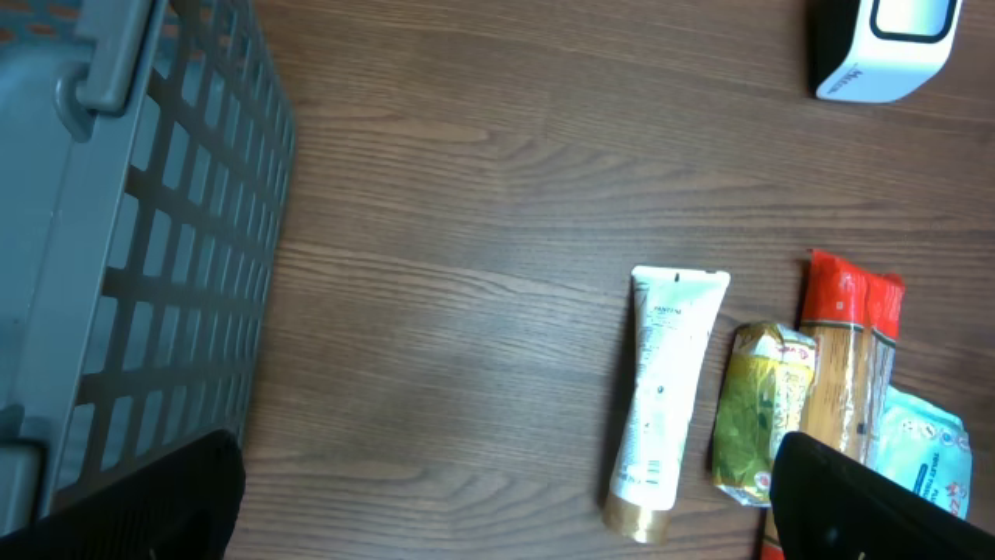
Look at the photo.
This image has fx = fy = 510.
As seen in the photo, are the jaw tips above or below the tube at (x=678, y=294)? Below.
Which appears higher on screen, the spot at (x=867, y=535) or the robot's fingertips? The robot's fingertips.
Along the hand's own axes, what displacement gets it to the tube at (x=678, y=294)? Right 14.0 cm; down 11.2 cm; forward 28.1 cm.
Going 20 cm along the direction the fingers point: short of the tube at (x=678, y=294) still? Yes.
